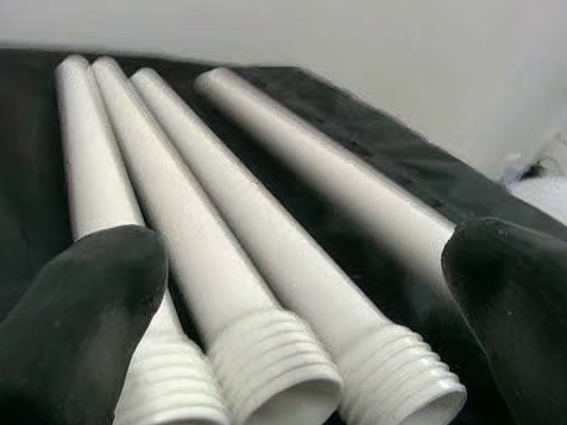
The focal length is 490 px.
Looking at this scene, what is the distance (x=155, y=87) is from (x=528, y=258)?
1.234 ft

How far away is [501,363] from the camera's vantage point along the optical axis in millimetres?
82

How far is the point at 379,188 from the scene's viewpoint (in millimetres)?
246

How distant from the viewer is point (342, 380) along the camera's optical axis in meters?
0.18

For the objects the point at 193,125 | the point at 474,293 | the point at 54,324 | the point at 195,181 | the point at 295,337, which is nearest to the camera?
the point at 54,324

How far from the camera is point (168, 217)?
0.808ft

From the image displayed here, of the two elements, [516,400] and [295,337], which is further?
[295,337]

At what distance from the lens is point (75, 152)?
0.29m

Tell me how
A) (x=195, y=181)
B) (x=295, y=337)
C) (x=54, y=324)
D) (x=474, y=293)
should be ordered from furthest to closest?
1. (x=195, y=181)
2. (x=295, y=337)
3. (x=474, y=293)
4. (x=54, y=324)

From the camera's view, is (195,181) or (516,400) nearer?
(516,400)

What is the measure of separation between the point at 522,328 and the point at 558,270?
0.036 ft

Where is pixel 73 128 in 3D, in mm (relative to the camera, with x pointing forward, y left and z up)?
(317, 141, 56)

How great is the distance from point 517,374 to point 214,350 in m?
0.11

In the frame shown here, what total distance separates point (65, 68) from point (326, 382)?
14.24 inches

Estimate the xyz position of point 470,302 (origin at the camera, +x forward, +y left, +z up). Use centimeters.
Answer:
(9.2, -3.5, -1.7)

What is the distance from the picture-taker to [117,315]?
0.235ft

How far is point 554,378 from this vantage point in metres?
0.07

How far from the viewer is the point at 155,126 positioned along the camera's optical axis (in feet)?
1.12

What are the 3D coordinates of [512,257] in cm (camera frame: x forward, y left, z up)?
(8.0, -3.7, -0.7)

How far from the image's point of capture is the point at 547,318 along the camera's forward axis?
70 mm

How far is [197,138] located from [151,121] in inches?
1.76
